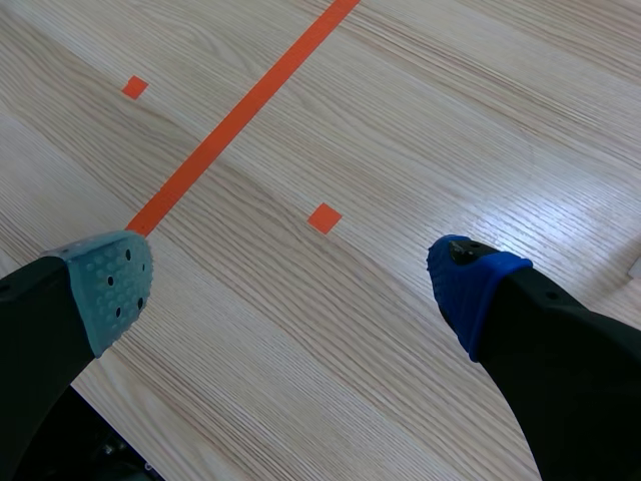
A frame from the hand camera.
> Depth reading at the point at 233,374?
Around 276 millimeters.
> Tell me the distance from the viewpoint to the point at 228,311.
That's 290 millimeters.
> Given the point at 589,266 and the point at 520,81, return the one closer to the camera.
That's the point at 589,266.
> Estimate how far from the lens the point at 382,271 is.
It's 290 millimeters away.
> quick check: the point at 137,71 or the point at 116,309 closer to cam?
Pretty sure it's the point at 116,309.
